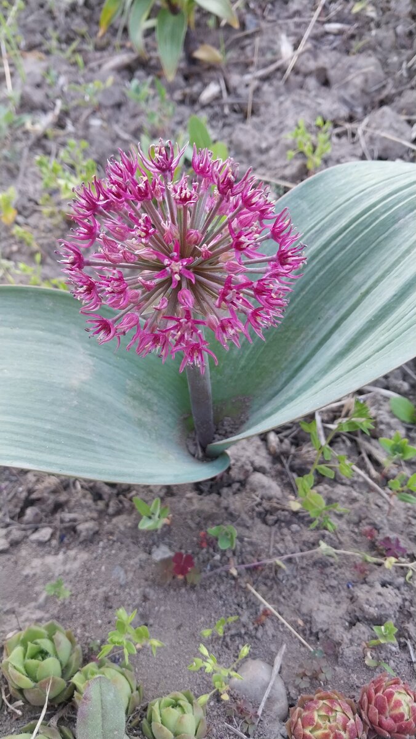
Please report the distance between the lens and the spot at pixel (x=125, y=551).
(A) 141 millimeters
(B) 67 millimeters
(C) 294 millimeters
(C)
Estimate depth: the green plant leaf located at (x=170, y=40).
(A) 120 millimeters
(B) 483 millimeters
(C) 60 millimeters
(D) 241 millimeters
(B)
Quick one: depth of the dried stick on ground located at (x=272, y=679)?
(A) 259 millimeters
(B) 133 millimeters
(A)
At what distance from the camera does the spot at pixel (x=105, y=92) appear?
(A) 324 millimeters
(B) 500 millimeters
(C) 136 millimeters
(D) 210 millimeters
(B)
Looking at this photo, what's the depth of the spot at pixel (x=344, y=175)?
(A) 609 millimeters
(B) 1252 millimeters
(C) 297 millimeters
(C)
